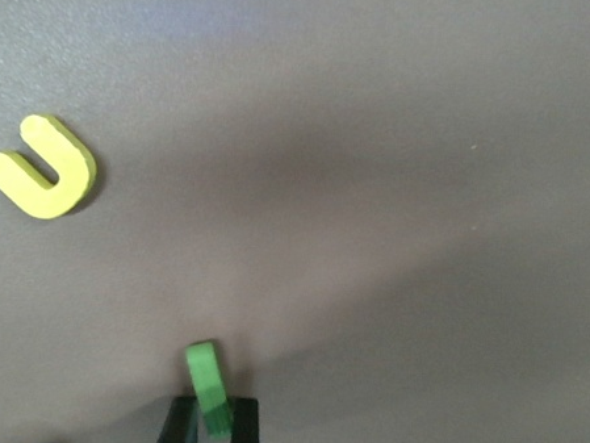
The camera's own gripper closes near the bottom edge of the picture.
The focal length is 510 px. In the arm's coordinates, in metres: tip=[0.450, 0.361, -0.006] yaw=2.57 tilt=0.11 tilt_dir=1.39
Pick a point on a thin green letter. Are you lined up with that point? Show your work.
Thin green letter: at (210, 388)
Spot straight below the gripper: (218, 430)
Offset right in the picture ≈ -0.002 m
Offset up in the picture ≈ 0.019 m
Picture right, in the arm's axes = (cos(yaw), sin(yaw)) = (cos(2.57), sin(2.57)) = (-0.841, 0.541)
Picture up, in the arm's axes = (-sin(yaw), cos(yaw)) = (-0.541, -0.841)
Move = offset right × picture right + offset up × picture up = -0.002 × (-0.841, 0.541) + 0.019 × (-0.541, -0.841) = (-0.009, -0.017) m
Target = tip + move = (0.450, 0.361) + (-0.009, -0.017) = (0.441, 0.344) m
Length of the move = √((-0.009)² + (-0.017)²) = 0.019 m
Lined up (within 0.02 m)? 0.019 < 0.02, so yes
